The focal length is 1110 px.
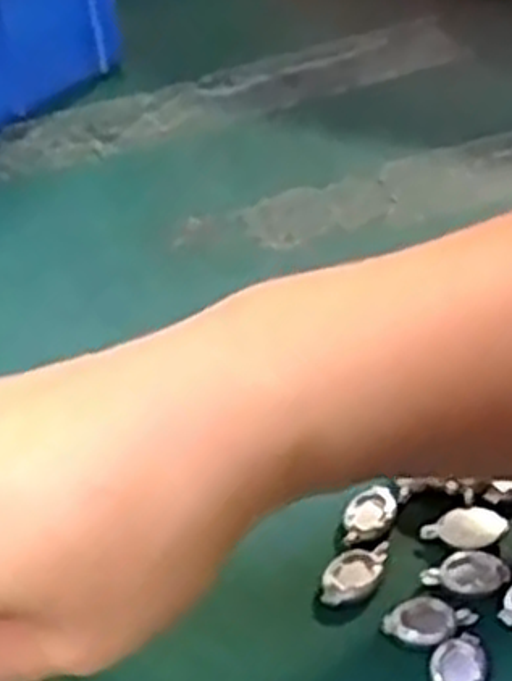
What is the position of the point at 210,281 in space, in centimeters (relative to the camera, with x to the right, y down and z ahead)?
(-1.6, -2.1, 40.1)

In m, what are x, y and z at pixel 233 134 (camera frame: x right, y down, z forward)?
(-0.009, -0.084, 0.464)

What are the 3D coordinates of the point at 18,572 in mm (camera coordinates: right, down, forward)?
(-46, 45, 217)

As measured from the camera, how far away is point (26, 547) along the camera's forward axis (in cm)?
21.7

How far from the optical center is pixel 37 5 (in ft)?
1.54

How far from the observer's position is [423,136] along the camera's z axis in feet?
1.52

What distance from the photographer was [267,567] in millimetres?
307

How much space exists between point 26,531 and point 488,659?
0.412 ft

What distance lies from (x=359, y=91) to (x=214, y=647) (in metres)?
0.28

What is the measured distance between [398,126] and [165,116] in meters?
0.10

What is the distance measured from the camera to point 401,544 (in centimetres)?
30.6

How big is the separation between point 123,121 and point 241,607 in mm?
253

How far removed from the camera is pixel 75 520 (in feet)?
0.71

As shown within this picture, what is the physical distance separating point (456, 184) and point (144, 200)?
0.12 m

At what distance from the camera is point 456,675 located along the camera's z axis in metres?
0.27

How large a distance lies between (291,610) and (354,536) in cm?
2.8

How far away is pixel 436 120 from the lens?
1.552 feet

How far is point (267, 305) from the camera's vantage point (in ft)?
0.77
